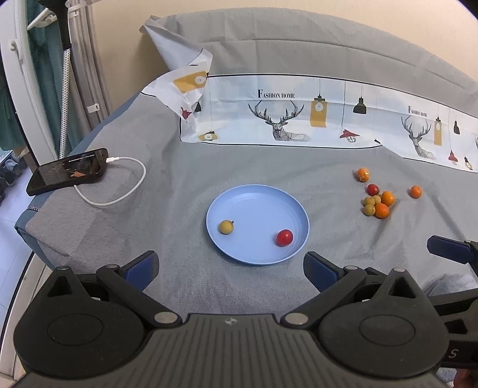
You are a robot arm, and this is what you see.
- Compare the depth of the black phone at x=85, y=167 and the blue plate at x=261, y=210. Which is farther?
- the blue plate
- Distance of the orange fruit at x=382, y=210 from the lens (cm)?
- approx. 43 cm
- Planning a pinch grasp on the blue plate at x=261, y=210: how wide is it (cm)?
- approx. 20 cm
